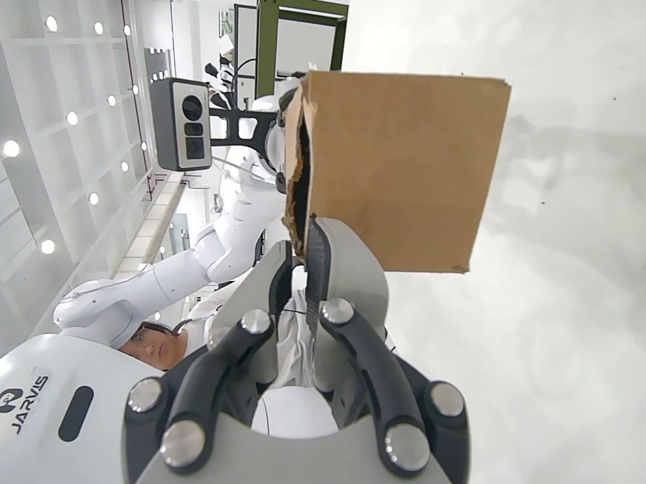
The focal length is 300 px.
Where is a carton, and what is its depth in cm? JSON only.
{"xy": [404, 173], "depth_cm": 12.3}
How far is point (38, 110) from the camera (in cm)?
311.0
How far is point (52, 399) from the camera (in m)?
0.32
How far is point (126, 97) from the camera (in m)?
4.52
